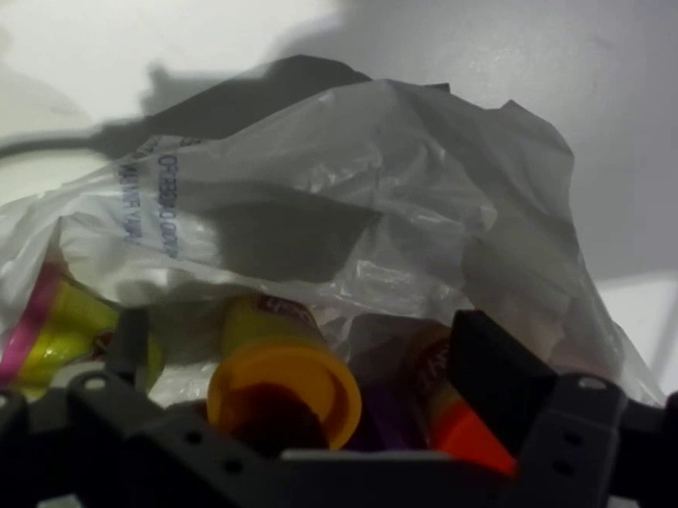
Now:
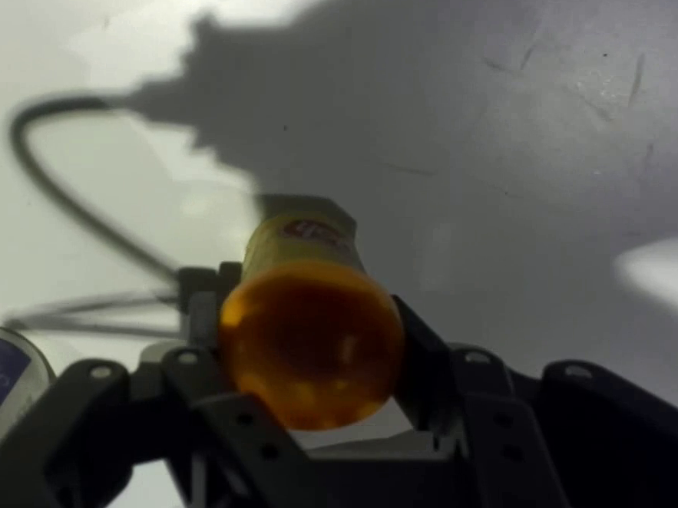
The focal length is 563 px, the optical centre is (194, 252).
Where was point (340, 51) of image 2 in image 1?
out of view
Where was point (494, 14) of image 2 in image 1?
out of view
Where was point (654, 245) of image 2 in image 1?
out of view
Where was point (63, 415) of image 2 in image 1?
on the gripper
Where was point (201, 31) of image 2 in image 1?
out of view
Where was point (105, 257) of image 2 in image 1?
out of view
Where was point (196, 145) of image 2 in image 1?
out of view
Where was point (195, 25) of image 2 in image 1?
out of view
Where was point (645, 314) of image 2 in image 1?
out of view
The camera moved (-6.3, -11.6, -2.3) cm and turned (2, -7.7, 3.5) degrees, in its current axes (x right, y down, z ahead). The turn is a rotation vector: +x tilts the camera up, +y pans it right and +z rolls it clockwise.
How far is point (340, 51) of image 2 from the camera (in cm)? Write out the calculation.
Match in image 1: out of view, so can't triangulate
Depth: about 17.3 cm
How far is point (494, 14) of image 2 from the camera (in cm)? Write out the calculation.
Match in image 1: out of view, so can't triangulate
Depth: about 16.4 cm
